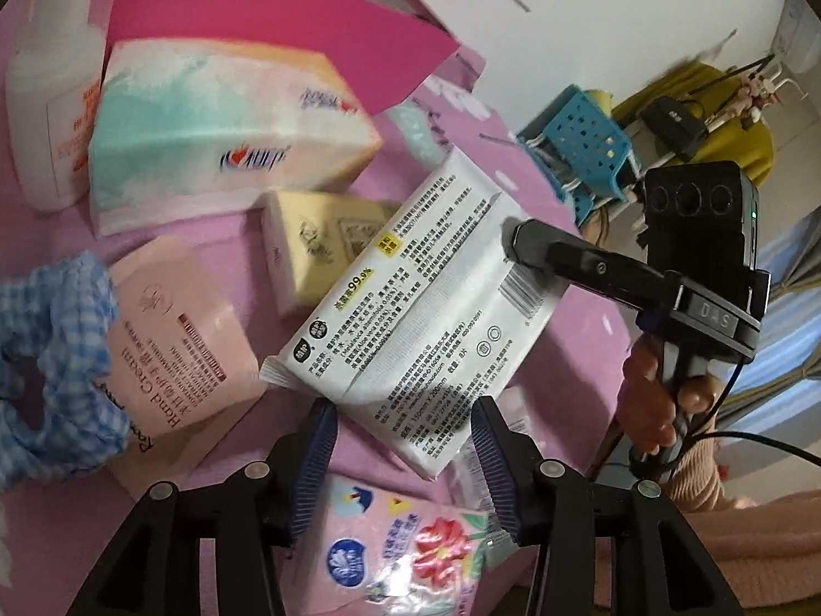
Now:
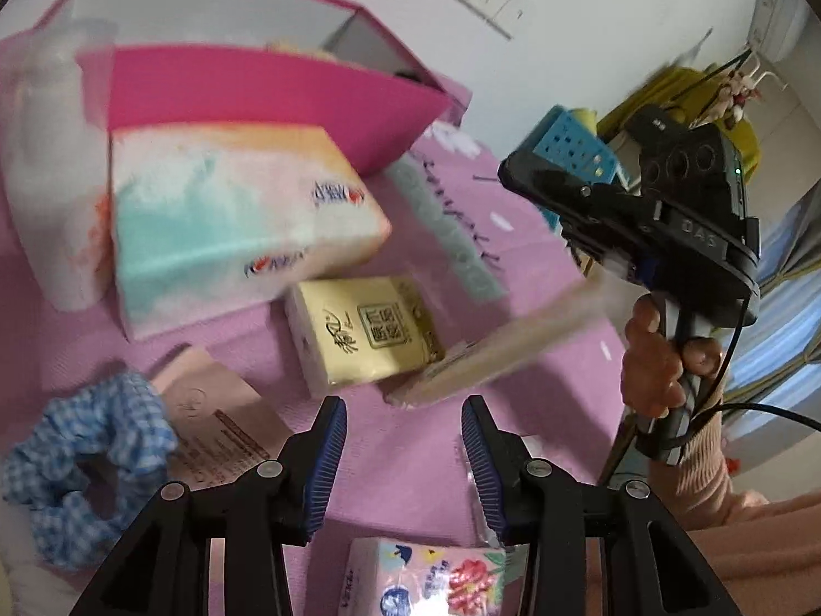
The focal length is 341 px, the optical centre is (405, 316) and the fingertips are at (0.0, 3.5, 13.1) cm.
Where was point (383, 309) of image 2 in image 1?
[367, 226]
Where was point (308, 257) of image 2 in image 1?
[289, 158]
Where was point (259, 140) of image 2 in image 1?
[256, 51]
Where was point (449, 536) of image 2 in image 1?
[421, 487]
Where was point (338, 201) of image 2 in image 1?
[328, 107]
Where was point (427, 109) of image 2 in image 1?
[434, 50]
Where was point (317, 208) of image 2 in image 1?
[304, 108]
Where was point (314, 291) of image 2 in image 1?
[293, 198]
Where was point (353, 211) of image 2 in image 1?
[343, 119]
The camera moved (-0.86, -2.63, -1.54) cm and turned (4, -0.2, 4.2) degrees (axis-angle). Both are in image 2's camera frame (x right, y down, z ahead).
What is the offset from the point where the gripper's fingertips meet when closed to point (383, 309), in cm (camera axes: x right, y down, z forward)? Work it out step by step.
Match in image 1: (367, 226)
Lens distortion: small
Corrected for the turn = (367, 226) rotated by (-4, 0.2, -4.2) degrees = (363, 254)
Disparity in y = 254 − 309 = -55 px
Pixels from centre = 254 − 316 = -62 px
Depth = (focal length × move down − pixels from centre × move ahead) ÷ disparity = (341 × (-2.63) − (-62) × (-1.54)) ÷ (-55) = (-896.83 − 95.48) ÷ (-55) = -992.31 ÷ (-55) = 18.0 cm
Right of the camera = (x − centre x) × depth ÷ focal length = (383 − 405) × 18.0 ÷ 341 = -1.2 cm
Down from the camera = (y − centre y) × depth ÷ focal length = (309 − 316) × 18.0 ÷ 341 = -0.4 cm
Offset = (right, down, depth) − fingertips = (-1.2, -0.4, 18.0) − (0.0, 3.5, 13.1) = (-1.2, -3.9, 4.9) cm
Would the fingertips close on that exact spot? no
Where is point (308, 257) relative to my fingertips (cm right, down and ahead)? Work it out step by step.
Match in image 1: (289, 158)
Lens distortion: too large to triangulate
Depth ≈ 13.9 cm
Right of the camera ≈ -4.1 cm
Down from the camera ≈ -2.5 cm
Offset = (right, down, depth) − fingertips = (-4.1, -2.5, 13.9) − (0.0, 3.5, 13.1) = (-4.1, -6.0, 0.8) cm
Would the fingertips close on that exact spot? no
